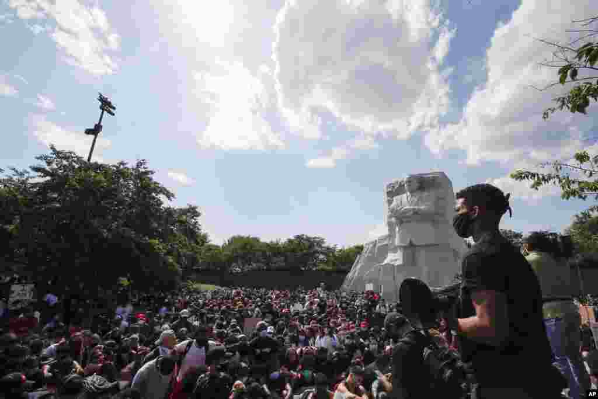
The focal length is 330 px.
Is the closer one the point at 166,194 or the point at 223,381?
the point at 223,381

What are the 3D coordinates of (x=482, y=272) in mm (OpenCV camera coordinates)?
(899, 357, 1599)

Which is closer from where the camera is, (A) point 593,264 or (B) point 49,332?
(B) point 49,332

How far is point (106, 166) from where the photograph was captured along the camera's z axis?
16.1m

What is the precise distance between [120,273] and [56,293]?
2.44m

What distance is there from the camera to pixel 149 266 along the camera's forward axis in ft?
49.2

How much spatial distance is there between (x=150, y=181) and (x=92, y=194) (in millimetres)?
3634

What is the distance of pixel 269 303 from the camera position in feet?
49.2

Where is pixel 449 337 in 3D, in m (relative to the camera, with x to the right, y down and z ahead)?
(1.37, 1.26, 2.97)

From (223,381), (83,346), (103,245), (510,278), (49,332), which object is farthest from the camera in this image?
(103,245)

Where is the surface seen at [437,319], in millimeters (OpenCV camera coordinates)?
(837, 723, 1972)

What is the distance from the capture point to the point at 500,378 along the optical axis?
155cm

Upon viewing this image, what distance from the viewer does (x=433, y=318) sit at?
181 cm

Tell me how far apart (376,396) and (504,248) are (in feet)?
9.69

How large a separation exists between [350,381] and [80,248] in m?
13.4

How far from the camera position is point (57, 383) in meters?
3.59

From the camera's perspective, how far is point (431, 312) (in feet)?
5.99

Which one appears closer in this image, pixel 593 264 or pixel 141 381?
pixel 141 381

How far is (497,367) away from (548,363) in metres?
0.24

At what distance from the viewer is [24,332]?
8047mm

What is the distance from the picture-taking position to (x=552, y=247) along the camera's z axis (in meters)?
3.32

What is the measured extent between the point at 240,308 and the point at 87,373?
30.3ft

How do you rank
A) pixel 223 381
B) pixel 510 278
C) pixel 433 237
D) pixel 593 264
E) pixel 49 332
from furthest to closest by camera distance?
pixel 593 264 → pixel 433 237 → pixel 49 332 → pixel 223 381 → pixel 510 278
